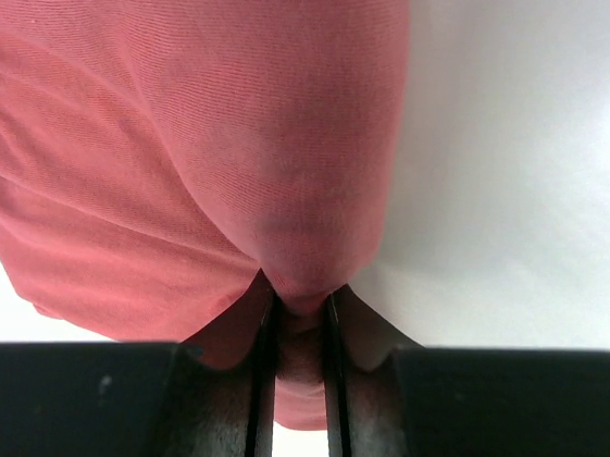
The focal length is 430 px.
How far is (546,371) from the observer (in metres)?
0.033

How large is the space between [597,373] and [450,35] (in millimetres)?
89

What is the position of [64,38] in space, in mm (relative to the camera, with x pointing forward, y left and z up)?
(131, 75, 59)

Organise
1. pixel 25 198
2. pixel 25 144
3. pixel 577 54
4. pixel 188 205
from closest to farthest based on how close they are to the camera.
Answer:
pixel 577 54, pixel 188 205, pixel 25 144, pixel 25 198

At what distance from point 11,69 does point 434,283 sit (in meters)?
0.170

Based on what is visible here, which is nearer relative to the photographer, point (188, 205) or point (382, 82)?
point (382, 82)

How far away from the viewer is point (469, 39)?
0.323ft

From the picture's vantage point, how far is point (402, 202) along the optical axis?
0.427 feet

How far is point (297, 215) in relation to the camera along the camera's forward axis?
0.363ft

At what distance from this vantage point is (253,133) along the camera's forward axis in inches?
4.23

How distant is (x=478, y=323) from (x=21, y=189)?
0.200 m

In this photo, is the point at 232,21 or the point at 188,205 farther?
the point at 188,205

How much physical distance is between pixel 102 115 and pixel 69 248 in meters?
0.075

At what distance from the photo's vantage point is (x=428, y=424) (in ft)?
0.103

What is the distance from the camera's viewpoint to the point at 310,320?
119 mm

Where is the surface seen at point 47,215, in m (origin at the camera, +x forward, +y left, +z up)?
(0.193, 0.117, 0.006)

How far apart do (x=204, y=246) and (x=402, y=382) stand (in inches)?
5.10

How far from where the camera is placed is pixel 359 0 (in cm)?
8.9

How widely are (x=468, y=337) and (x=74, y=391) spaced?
0.447 feet

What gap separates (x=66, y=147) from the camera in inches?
6.56

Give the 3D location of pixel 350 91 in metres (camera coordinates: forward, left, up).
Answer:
(0.099, -0.011, 0.032)

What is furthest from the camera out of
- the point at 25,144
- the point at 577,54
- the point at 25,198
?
the point at 25,198
